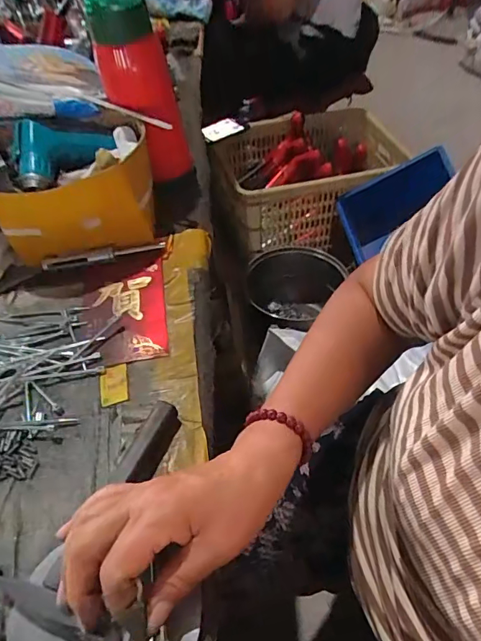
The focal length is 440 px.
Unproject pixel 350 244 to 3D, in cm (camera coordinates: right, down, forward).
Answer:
(38.2, -25.0, 151.1)

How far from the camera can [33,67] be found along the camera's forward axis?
69.2 cm

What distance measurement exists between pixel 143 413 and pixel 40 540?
0.123m

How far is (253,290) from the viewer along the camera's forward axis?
4.320ft

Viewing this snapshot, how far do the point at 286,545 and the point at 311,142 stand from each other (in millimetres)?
1509

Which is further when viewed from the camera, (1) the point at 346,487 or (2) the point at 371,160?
(2) the point at 371,160

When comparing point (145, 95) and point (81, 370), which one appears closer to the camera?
point (81, 370)

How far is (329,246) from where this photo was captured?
1.525 metres

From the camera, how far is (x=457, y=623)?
0.822 feet

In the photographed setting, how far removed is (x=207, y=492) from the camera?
0.267 meters

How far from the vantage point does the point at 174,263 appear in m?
0.538

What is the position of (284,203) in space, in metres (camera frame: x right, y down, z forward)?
(0.140, -0.338, 1.364)

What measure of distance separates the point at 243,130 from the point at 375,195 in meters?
0.533

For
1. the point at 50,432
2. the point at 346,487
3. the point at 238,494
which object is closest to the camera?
the point at 238,494

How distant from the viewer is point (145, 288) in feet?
1.684

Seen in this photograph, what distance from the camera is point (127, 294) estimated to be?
50.6 centimetres

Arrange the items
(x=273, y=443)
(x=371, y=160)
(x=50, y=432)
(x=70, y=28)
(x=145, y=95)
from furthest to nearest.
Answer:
(x=371, y=160), (x=70, y=28), (x=145, y=95), (x=50, y=432), (x=273, y=443)

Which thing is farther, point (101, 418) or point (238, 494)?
point (101, 418)

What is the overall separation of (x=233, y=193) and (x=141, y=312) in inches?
34.80

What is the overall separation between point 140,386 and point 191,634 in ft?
0.715

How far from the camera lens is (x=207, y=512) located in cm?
25.9

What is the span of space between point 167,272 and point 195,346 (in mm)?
118

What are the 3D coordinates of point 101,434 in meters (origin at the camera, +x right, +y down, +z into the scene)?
(-0.120, 0.102, 0.389)
